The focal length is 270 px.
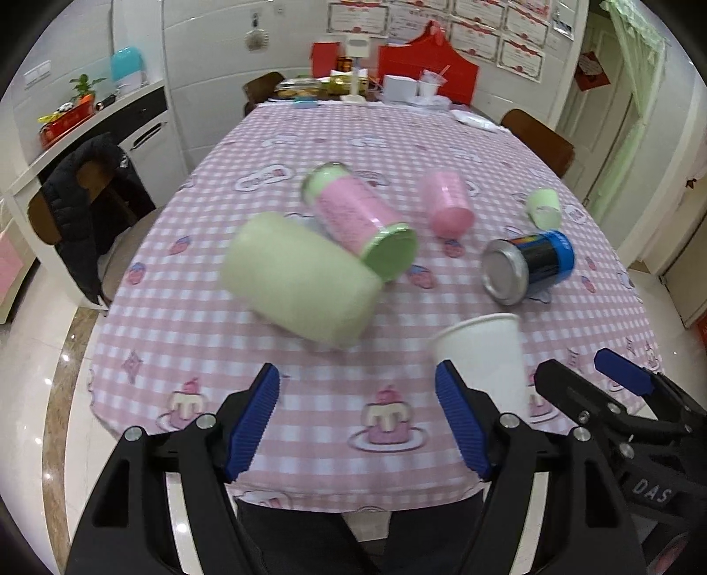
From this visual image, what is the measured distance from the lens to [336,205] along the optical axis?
0.240 meters

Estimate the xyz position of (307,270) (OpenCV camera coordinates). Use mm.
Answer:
(-32, -17, 174)

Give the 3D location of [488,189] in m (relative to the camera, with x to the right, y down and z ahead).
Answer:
(0.229, -0.185, 0.406)

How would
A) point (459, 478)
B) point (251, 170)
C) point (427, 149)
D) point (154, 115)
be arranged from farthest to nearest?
point (154, 115)
point (427, 149)
point (251, 170)
point (459, 478)

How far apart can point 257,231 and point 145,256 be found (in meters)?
0.207

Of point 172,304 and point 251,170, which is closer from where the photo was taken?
point 172,304

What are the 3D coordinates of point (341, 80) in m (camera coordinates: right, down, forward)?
(-0.048, -0.718, 0.698)

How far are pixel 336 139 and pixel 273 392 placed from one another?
50.1 cm

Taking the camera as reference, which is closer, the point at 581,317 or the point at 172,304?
the point at 172,304

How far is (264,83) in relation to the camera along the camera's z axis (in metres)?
0.693

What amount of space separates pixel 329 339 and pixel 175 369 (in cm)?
14.2

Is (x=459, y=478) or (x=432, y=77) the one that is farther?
(x=432, y=77)

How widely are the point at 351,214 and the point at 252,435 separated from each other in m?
0.192

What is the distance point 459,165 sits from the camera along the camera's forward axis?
0.450m

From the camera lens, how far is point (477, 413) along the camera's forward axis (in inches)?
3.05

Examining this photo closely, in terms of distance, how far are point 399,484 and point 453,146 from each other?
2.018 feet

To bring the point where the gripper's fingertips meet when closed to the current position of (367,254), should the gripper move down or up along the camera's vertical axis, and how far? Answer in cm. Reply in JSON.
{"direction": "up", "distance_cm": 6.8}

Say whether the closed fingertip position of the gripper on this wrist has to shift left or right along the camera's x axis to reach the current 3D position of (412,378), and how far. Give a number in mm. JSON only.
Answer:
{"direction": "right", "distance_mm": 45}

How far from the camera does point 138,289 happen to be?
0.232 meters

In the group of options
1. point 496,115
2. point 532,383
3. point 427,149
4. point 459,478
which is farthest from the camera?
point 496,115

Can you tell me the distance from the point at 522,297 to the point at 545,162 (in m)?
0.790

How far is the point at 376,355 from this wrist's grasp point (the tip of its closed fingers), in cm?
9.0

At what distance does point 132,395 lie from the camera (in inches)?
6.58

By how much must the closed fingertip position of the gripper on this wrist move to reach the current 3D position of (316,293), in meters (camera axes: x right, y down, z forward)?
(-0.025, -0.036, 0.042)

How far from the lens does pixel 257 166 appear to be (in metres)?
0.393

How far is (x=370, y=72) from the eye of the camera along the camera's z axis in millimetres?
910

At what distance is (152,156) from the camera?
0.933 meters
